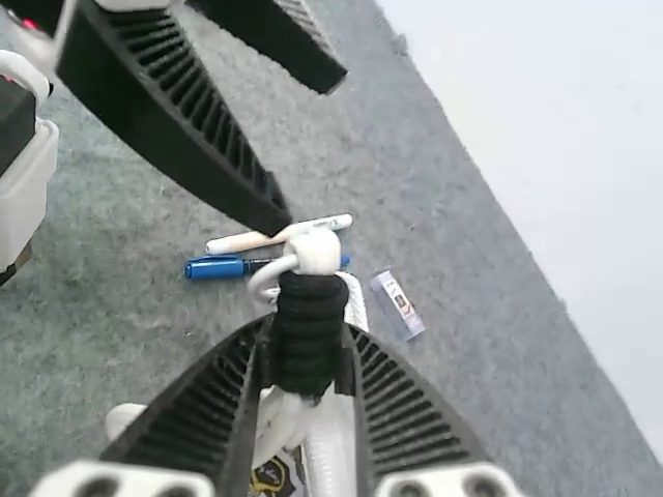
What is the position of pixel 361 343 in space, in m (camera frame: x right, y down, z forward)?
(0.005, 0.025, 0.122)

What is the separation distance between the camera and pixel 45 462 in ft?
0.765

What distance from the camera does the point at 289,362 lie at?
0.402ft

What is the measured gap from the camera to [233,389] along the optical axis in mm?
99

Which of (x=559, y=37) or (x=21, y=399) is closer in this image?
(x=21, y=399)

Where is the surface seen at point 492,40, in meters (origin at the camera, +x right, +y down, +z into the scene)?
(0.175, -0.243, 0.549)

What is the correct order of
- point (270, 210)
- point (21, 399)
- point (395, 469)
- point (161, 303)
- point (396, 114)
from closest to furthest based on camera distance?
point (395, 469) → point (270, 210) → point (21, 399) → point (161, 303) → point (396, 114)

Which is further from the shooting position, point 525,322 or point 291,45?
point 525,322

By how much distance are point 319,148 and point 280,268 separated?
341 millimetres

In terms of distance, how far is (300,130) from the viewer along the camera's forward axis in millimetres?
453

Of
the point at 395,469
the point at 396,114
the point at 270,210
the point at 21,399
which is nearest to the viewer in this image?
the point at 395,469

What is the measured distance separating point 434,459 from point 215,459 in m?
0.038

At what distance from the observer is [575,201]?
0.510 meters

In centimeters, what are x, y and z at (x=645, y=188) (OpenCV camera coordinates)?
(29.6, -5.9, 45.7)

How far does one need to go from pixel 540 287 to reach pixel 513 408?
0.546 ft

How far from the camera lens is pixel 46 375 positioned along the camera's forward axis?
0.252 meters

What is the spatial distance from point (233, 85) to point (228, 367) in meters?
0.382

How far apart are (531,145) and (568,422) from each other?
297mm

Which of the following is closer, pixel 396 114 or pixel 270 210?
pixel 270 210

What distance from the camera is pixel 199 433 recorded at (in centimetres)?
8.6

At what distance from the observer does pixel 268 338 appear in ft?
0.390

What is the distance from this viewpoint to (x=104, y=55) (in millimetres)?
93

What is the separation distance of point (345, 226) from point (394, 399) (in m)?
0.317
